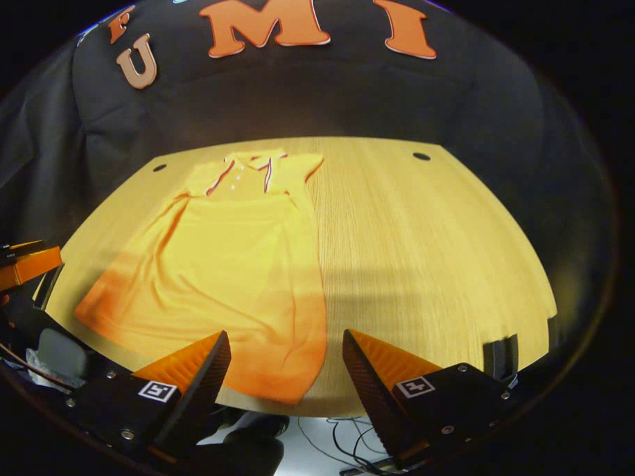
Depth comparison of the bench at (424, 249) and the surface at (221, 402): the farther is the bench at (424, 249).
